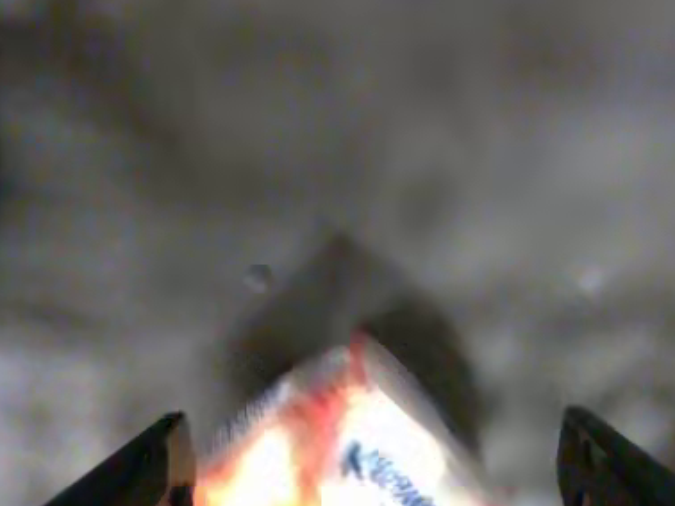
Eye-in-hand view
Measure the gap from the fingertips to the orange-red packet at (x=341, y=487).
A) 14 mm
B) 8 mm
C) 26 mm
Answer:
C) 26 mm
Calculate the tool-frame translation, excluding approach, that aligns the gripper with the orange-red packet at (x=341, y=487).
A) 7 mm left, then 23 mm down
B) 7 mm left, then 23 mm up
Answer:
A) 7 mm left, then 23 mm down
